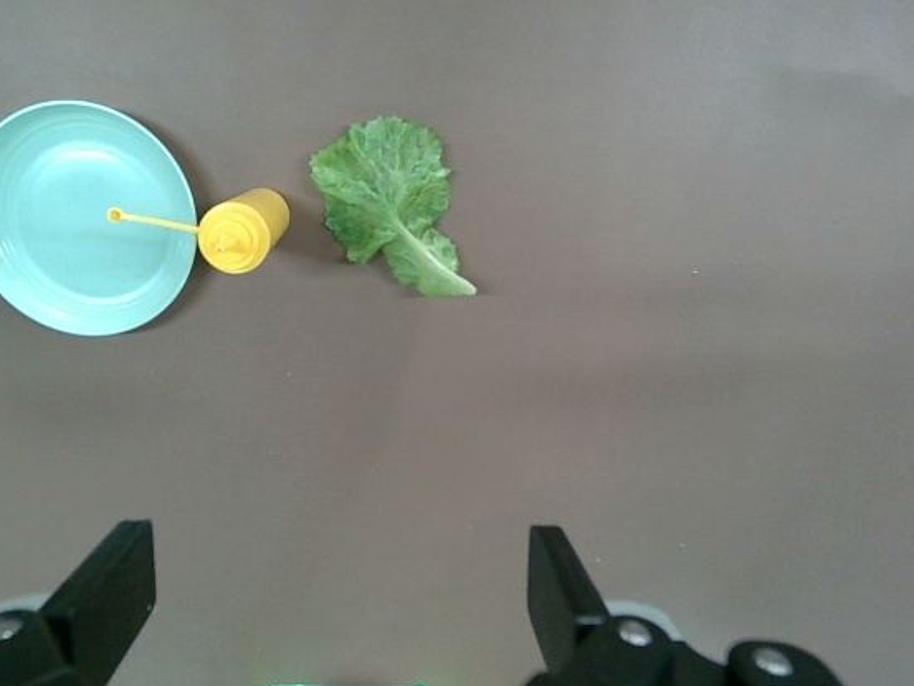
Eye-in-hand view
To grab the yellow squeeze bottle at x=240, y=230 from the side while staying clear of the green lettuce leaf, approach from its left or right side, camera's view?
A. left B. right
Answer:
A
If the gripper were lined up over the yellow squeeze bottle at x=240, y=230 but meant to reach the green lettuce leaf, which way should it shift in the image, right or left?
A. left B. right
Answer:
B
